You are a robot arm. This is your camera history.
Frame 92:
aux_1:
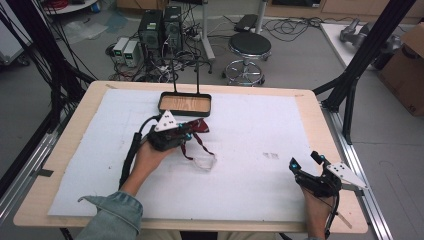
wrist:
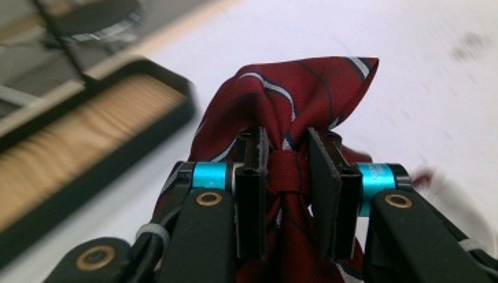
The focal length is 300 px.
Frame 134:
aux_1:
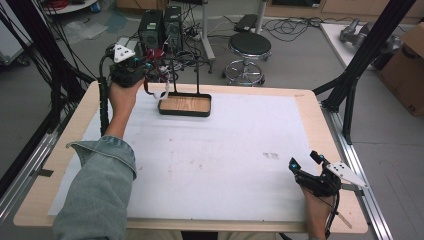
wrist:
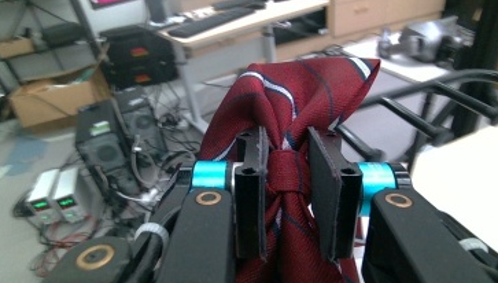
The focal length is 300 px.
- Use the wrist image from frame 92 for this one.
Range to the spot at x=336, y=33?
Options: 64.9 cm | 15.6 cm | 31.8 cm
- 31.8 cm
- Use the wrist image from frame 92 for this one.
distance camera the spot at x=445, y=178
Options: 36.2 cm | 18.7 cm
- 18.7 cm
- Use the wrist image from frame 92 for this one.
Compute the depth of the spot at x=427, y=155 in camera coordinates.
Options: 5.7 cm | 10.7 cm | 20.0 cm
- 20.0 cm
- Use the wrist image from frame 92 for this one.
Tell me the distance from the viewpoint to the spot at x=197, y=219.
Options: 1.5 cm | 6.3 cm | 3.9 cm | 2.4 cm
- 6.3 cm
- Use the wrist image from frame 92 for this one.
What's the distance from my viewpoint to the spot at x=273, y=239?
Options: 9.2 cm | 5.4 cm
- 9.2 cm
